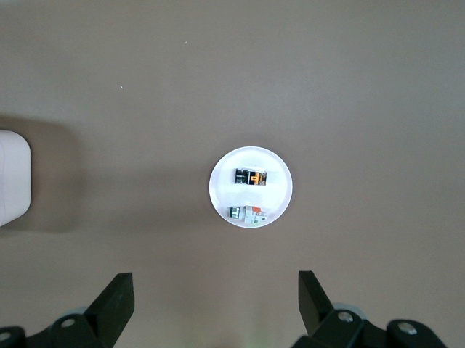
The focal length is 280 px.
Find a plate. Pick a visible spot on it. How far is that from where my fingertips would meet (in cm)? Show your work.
Where the fingertips would meet: pixel (215, 277), depth ~ 16.4 cm
Plate: pixel (272, 197), depth ~ 64.1 cm
Ahead = object depth - fingertip depth = 64.1 - 16.4 = 47.7 cm
Right of the fingertips ~ 9.7 cm
Down from the fingertips ~ -0.9 cm
Total distance = sqrt(ahead**2 + right**2 + down**2) = sqrt(47.7**2 + 9.7**2 + (-0.9)**2) = 48.7 cm
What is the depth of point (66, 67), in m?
0.601
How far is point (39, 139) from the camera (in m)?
0.625
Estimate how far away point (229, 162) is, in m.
0.626
